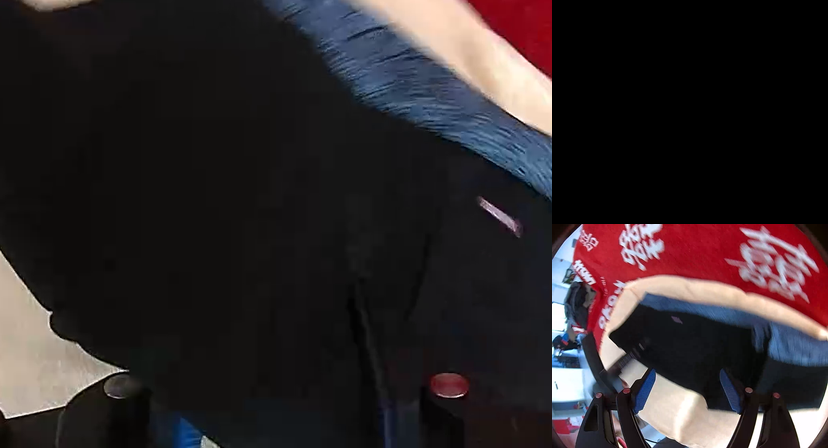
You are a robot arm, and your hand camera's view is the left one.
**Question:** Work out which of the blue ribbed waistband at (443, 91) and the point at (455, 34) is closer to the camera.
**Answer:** the blue ribbed waistband at (443, 91)

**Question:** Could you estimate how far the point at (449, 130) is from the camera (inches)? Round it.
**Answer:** I'd say 8 in.

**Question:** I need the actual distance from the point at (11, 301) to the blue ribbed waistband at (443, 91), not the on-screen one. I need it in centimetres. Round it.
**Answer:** Around 18 cm.

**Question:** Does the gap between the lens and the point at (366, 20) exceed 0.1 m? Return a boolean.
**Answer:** true

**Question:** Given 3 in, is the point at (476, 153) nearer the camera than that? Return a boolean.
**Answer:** false

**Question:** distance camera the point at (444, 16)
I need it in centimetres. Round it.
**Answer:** I'd estimate 26 cm.

